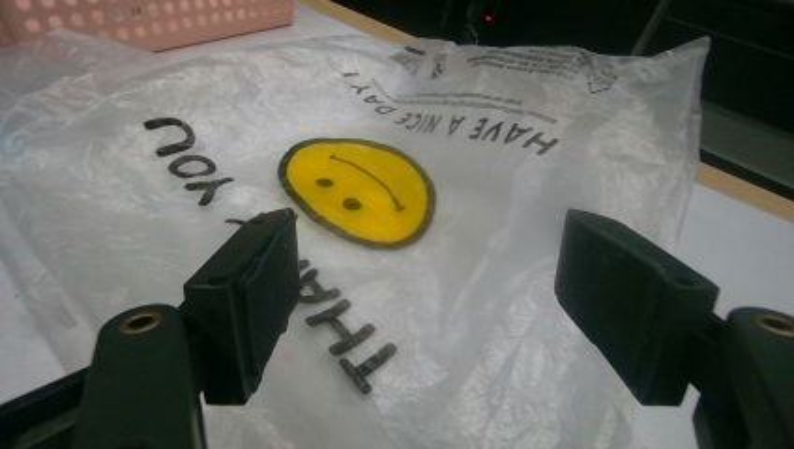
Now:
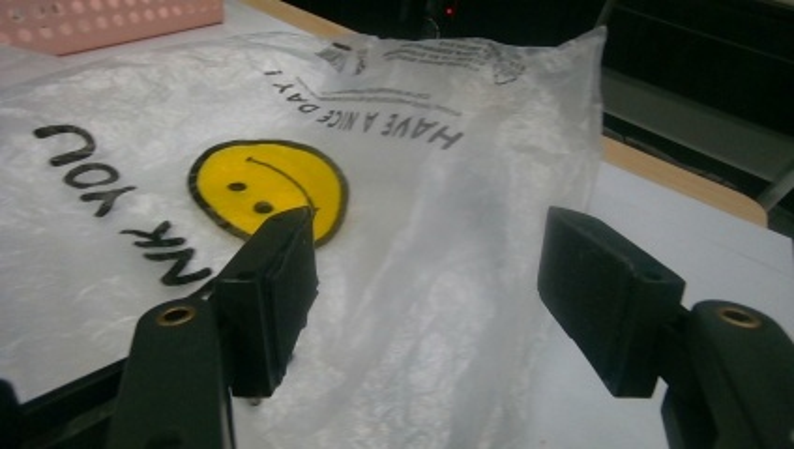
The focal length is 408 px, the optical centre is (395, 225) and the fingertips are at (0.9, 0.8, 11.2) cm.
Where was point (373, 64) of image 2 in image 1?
[454, 69]
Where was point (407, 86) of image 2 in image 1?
[496, 92]
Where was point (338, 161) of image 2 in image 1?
[421, 163]
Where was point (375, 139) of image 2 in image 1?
[462, 142]
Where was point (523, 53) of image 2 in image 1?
[616, 62]
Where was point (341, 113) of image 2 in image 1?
[421, 115]
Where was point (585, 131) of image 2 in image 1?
[682, 141]
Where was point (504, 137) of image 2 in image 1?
[597, 145]
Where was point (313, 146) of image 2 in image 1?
[394, 147]
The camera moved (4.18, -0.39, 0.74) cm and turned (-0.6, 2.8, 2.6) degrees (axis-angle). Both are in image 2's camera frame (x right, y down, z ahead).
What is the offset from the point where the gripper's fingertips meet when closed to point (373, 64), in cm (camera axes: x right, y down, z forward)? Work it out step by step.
Match in image 1: (454, 69)
Lens distortion: small
Corrected for the turn = (454, 69) rotated by (0.6, -2.8, -2.6) degrees = (427, 63)
Parallax in x = 427 - 373 = 54 px
Pixels from centre = 427 - 395 = 32 px
Depth = (focal length * move right - pixels from centre * move ahead) / parallax = (408 * 4.18 - 32 * 0.74) / 54 = (1705.44 - 23.68) / 54 = 1681.76 / 54 = 31.1 cm
Right of the camera = (x - centre x) * depth / focal length = (373 - 395) * 31.1 / 408 = -1.7 cm
Down from the camera = (y - centre y) * depth / focal length = (64 - 225) * 31.1 / 408 = -12.3 cm
Offset = (right, down, depth) - fingertips = (-1.7, -12.3, 31.1) - (0.9, 0.8, 11.2) = (-2.6, -13.1, 19.9) cm
Would the fingertips close on that exact spot? no
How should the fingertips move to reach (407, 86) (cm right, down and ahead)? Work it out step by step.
Match in image 1: (496, 92)
Lens distortion: small
Corrected for the turn = (496, 92) rotated by (0.6, -2.8, -2.6) degrees = (469, 85)
Parallax in x = 469 - 407 = 62 px
Pixels from centre = 469 - 395 = 74 px
Depth = (focal length * move right - pixels from centre * move ahead) / parallax = (408 * 4.18 - 74 * 0.74) / 62 = (1705.44 - 54.76) / 62 = 1650.68 / 62 = 26.6 cm
Right of the camera = (x - centre x) * depth / focal length = (407 - 395) * 26.6 / 408 = 0.8 cm
Down from the camera = (y - centre y) * depth / focal length = (86 - 225) * 26.6 / 408 = -9.1 cm
Offset = (right, down, depth) - fingertips = (0.8, -9.1, 26.6) - (0.9, 0.8, 11.2) = (-0.1, -9.9, 15.4) cm
Would the fingertips close on that exact spot? no
